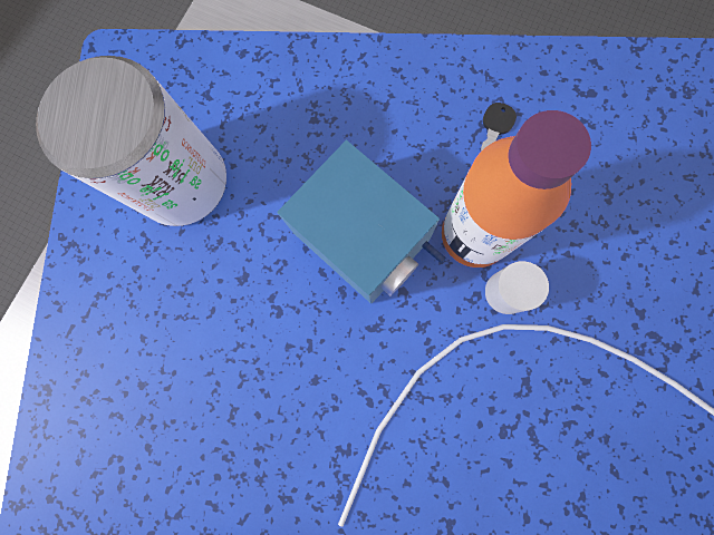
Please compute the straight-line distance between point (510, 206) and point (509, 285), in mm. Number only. 90
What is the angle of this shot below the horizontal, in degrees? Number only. 80
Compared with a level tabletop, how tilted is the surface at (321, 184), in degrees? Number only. 0
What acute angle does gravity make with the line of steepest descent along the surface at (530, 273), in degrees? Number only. 90
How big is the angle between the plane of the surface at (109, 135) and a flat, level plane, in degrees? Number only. 0
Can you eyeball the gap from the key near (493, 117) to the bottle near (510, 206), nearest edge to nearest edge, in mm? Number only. 36
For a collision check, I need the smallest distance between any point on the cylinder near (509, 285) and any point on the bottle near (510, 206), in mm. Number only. 7
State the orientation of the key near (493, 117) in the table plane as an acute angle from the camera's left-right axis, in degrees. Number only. 64
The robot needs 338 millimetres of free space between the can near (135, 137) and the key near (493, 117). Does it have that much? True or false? false
